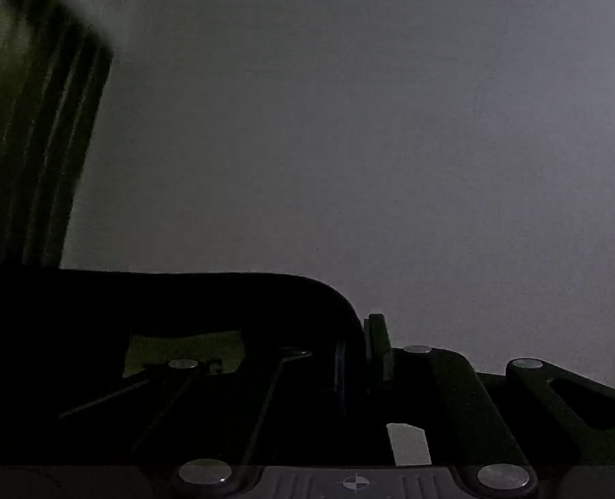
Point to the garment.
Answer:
(77, 313)

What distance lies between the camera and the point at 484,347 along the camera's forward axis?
108.7 centimetres

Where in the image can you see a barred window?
(22, 137)

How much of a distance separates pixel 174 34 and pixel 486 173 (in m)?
1.009

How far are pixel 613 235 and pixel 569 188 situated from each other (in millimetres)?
158

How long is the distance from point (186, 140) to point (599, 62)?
3.720ft

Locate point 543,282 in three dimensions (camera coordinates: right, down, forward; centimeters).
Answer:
(53.7, 8.3, 106.9)

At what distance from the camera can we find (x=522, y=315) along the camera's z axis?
42.29 inches

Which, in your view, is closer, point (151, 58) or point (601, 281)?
point (601, 281)

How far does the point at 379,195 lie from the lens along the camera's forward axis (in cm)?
119.4

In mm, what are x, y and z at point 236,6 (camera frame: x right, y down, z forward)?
(-226, -718, 1376)

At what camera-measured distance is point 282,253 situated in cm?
123.5

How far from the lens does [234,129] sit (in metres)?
1.316

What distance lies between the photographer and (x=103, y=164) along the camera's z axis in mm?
1414

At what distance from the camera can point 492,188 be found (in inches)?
44.34

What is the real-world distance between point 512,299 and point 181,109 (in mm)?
1013

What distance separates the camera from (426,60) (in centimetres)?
120.6

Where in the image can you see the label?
(183,349)
